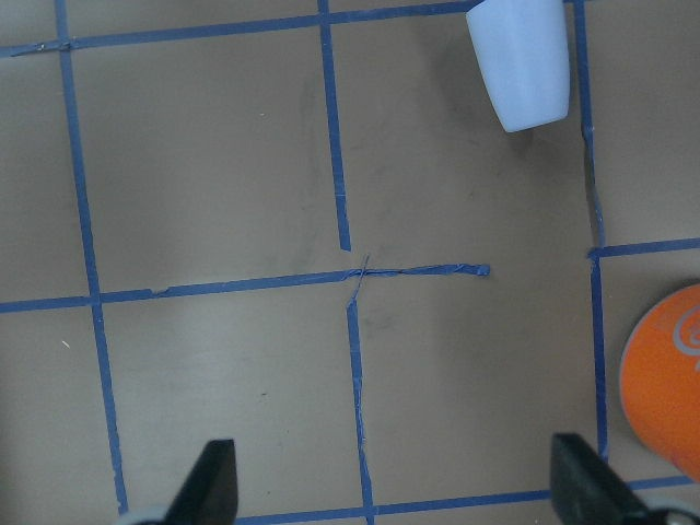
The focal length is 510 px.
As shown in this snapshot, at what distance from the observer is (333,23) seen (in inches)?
18.33

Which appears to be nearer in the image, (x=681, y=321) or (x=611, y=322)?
(x=681, y=321)

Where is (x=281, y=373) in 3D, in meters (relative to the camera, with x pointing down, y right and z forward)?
(0.107, -0.068, 0.495)

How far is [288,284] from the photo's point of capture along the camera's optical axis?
1.599 feet

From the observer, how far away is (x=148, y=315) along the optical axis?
19.22 inches

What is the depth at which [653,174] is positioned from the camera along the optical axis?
482 millimetres

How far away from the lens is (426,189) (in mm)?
481

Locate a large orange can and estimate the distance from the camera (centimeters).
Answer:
(667, 373), 42.0 centimeters

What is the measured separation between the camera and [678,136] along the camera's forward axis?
479 millimetres

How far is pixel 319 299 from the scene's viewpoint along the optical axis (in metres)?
0.489

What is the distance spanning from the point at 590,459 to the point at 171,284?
1.406 ft

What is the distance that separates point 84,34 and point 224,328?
0.985 ft

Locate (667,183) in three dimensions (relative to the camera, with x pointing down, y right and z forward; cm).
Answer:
(-7.7, 30.2, 48.3)

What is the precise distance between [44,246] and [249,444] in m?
0.274

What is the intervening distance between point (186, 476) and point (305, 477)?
118 millimetres

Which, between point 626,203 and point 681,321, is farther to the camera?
point 626,203

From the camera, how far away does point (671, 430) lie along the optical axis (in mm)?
414

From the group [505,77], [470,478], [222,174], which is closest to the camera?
[505,77]
